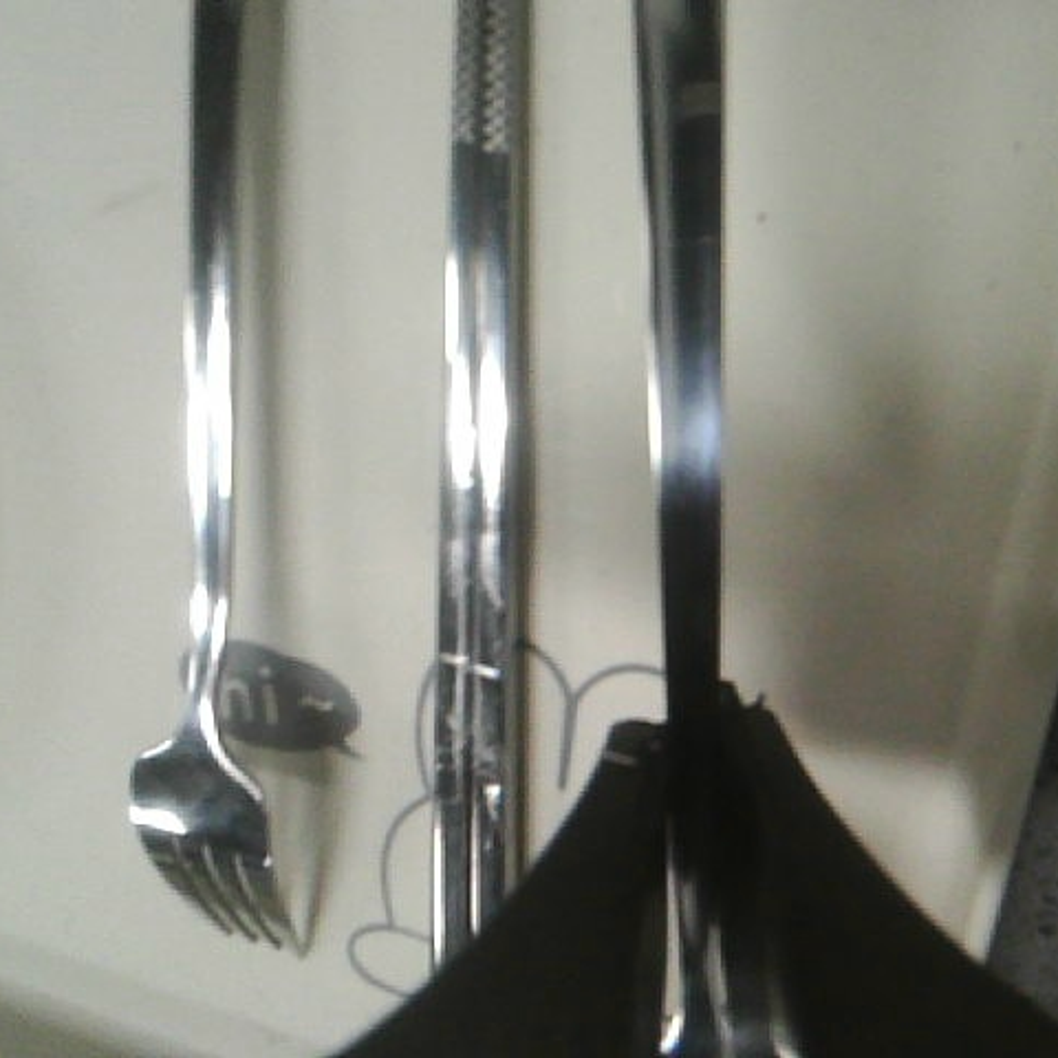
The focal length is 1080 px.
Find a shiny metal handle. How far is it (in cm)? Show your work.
Position in the image: (481, 446)
Endpoints: (443, 480), (522, 482)
Size in pixels = √((522 − 443)² + (482 − 480)²) = 79 px
Physical size ≈ 1.2 cm
Depth = focal length × physical size ÷ size in pixels = 1080 × 1.2 ÷ 79 = 16.4 cm
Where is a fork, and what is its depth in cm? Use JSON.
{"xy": [197, 814], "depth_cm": 16.6}
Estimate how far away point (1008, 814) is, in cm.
14.7
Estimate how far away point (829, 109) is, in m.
0.129
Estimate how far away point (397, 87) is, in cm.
14.2
